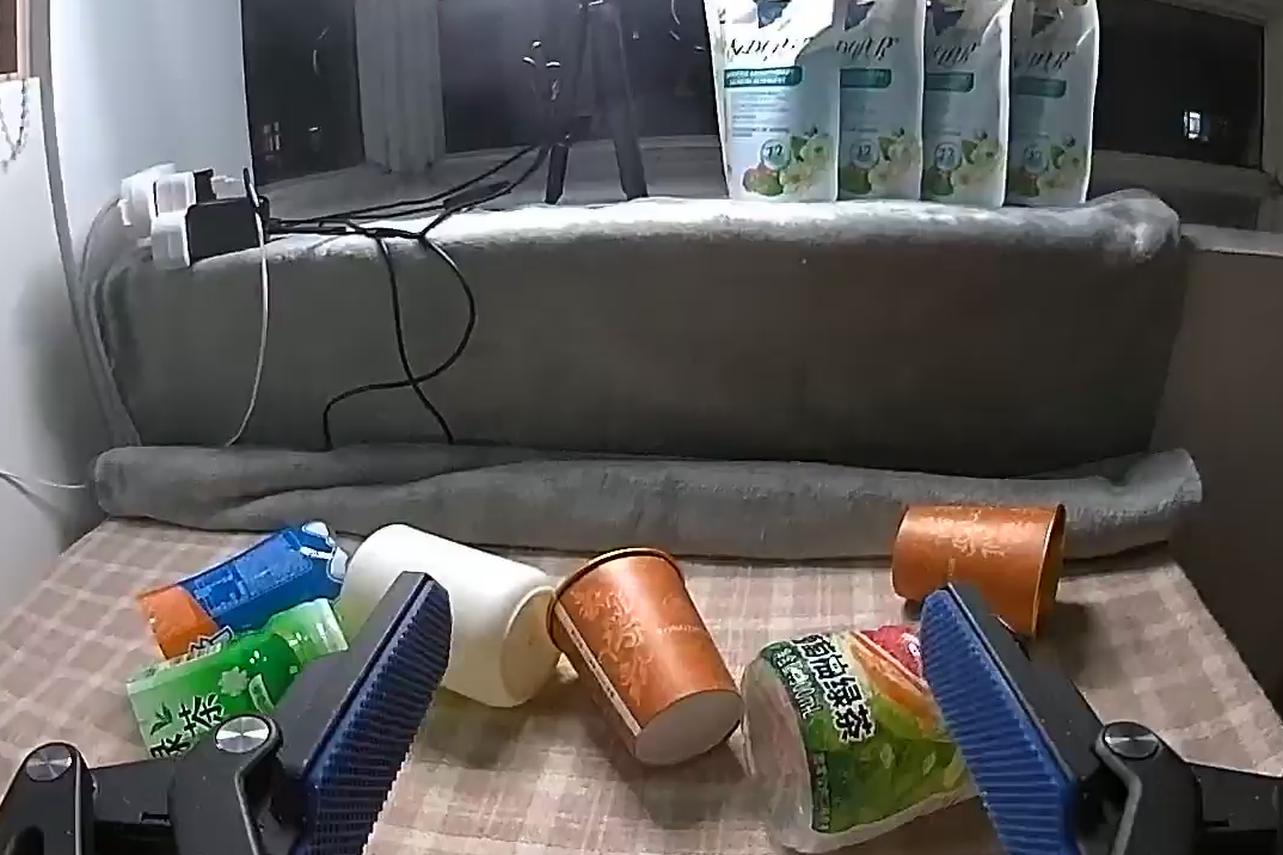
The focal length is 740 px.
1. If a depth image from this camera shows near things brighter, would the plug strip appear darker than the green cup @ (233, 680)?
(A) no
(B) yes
(B)
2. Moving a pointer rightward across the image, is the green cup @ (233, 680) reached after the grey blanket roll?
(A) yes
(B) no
(B)
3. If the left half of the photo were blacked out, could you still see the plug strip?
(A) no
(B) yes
(A)
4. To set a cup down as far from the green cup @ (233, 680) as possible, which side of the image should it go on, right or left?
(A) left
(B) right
(B)
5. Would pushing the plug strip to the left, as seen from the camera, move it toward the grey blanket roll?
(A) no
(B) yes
(A)
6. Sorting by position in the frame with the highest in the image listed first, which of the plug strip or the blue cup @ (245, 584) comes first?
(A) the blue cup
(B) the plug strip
(B)
